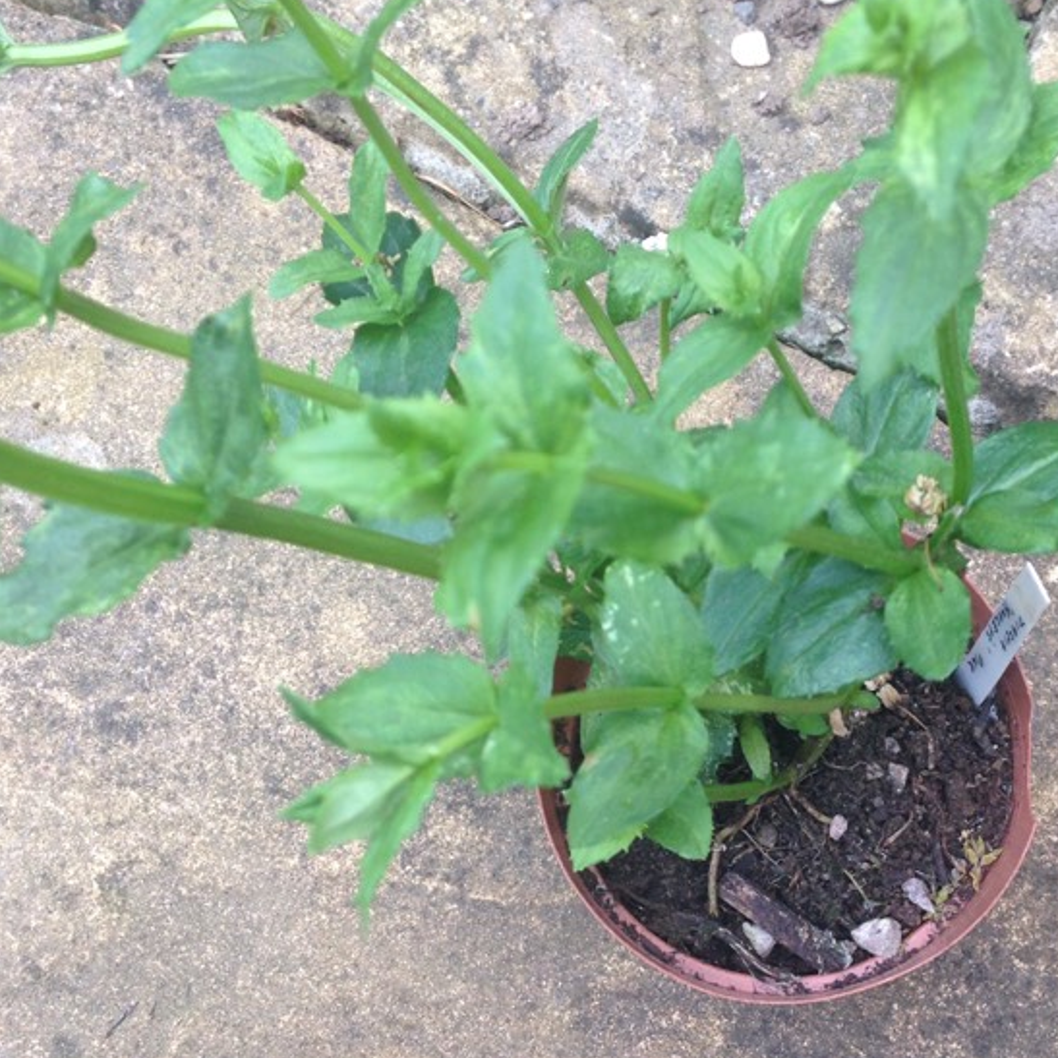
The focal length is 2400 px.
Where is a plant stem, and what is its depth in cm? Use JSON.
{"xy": [196, 511], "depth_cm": 48.3}
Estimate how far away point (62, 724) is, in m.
0.755
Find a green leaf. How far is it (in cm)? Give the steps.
Pixel: (219, 411)
Endpoints: (209, 519), (235, 302)
Span in the image = sqrt((235 - 209)^2 + (519 - 302)^2) = 219 px
True span: about 4.4 cm
Depth = focal length * true span / span in the image = 2400 * 4.4 / 219 = 48.2 cm
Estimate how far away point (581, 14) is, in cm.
81.7
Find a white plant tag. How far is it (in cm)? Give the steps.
Pixel: (1002, 635)
Endpoints: (969, 697), (1037, 573)
Span in the image = sqrt((1037 - 969)^2 + (697 - 573)^2) = 141 px
True span: about 3.6 cm
Depth = focal length * true span / span in the image = 2400 * 3.6 / 141 = 61.3 cm
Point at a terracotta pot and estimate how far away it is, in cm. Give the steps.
Pixel: (861, 969)
Endpoints: (610, 931), (1031, 819)
Span in the image = sqrt((1031 - 610)^2 + (931 - 819)^2) = 436 px
True span: about 11.8 cm
Depth = focal length * true span / span in the image = 2400 * 11.8 / 436 = 65.0 cm
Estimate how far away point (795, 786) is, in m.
0.673
